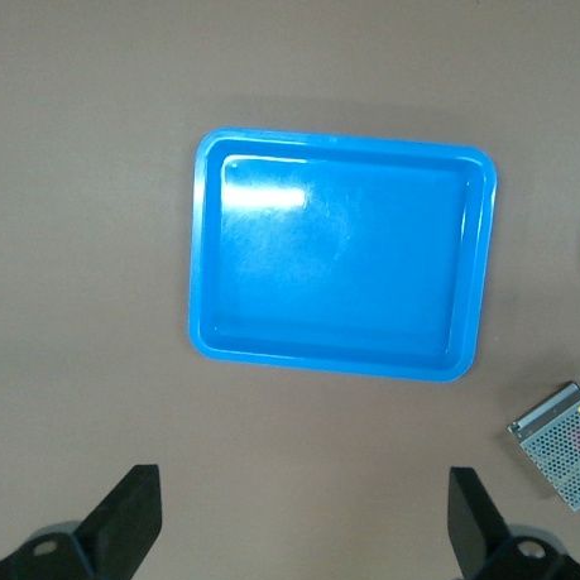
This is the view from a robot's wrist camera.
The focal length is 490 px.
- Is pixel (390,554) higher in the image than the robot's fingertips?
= no
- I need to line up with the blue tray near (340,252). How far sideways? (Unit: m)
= 0.016 right
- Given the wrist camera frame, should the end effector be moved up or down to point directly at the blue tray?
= up
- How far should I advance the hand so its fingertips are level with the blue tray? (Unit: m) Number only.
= 0.426
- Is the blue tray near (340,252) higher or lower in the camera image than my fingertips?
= higher
